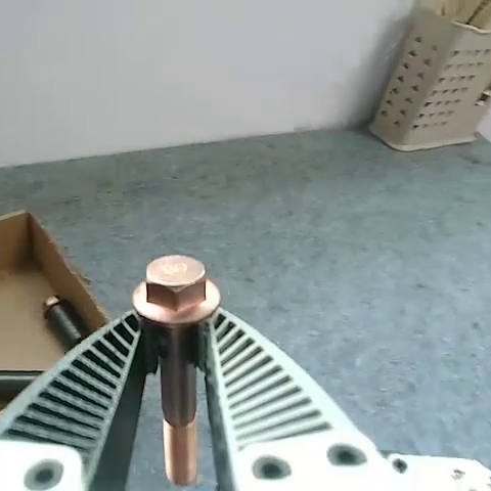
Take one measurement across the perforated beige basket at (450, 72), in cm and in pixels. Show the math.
Actual size ≈ 16.1 cm
Opposite edges: (420, 148), (470, 25)
Size in pixels = √((470 − 420)² + (148 − 25)²) = 133 px
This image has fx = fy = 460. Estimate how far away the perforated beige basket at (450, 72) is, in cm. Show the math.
Distance = focal length × actual size ÷ size in pixels = 460 × 16.1 ÷ 133 = 55.7 cm
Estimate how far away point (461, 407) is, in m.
0.344
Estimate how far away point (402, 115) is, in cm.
60.5
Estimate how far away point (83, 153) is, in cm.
50.7
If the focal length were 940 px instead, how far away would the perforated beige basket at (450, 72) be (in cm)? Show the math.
Distance = focal length × actual size ÷ size in pixels = 940 × 16.1 ÷ 133 = 113.8 cm
